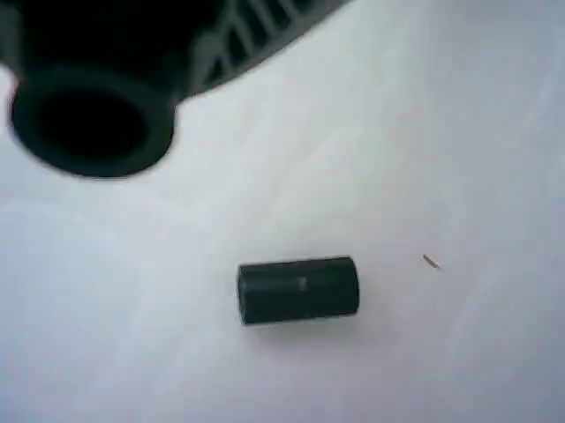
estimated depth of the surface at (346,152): 11.3 inches
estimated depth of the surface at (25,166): 10.8 inches
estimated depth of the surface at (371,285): 11.3 inches
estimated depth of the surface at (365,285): 11.3 inches
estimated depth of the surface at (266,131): 11.1 inches
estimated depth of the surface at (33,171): 10.8 inches
